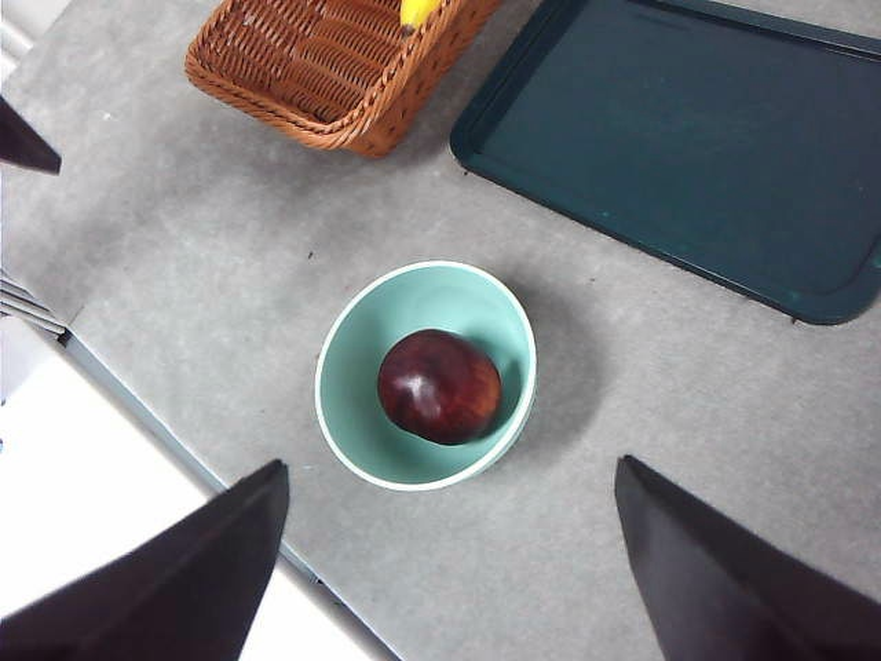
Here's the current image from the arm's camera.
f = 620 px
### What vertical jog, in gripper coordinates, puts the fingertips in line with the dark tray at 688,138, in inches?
Up by 1.7 inches

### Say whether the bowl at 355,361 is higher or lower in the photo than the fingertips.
Higher

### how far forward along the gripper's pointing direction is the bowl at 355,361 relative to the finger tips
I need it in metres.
About 0.224 metres

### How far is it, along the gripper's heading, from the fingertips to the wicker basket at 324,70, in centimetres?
About 42.1 centimetres

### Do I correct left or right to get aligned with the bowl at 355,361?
Left

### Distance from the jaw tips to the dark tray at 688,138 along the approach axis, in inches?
About 10.8 inches

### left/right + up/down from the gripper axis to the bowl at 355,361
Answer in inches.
Left by 2.2 inches, then down by 3.0 inches

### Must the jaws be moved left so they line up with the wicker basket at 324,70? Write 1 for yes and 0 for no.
1

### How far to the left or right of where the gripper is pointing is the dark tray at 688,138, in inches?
Right by 5.4 inches

